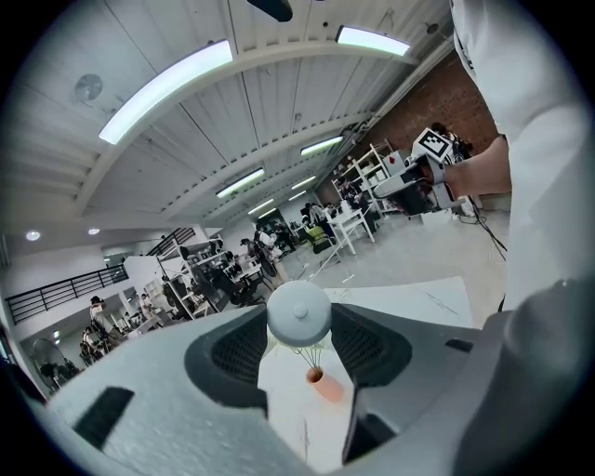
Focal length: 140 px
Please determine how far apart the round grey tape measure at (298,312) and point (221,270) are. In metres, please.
3.36 meters
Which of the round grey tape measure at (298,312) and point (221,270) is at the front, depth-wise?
the round grey tape measure at (298,312)
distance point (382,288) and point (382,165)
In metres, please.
3.68 meters
